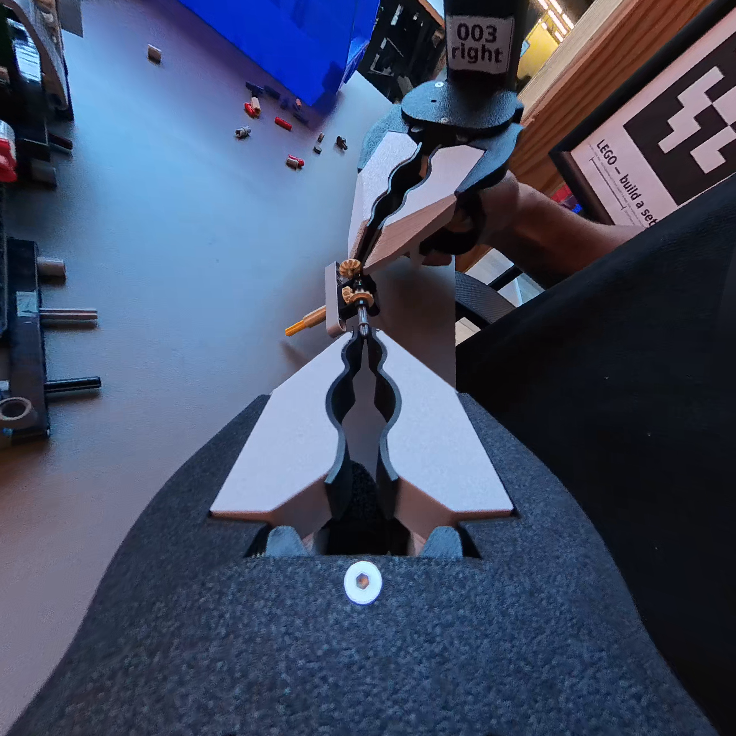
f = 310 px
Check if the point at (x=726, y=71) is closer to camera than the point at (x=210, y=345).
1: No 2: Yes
1

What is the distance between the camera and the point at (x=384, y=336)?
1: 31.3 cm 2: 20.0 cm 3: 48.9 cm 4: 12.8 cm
4

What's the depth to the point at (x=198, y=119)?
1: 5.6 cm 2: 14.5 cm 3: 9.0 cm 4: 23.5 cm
4

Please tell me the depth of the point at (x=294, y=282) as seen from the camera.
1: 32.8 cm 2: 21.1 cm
2

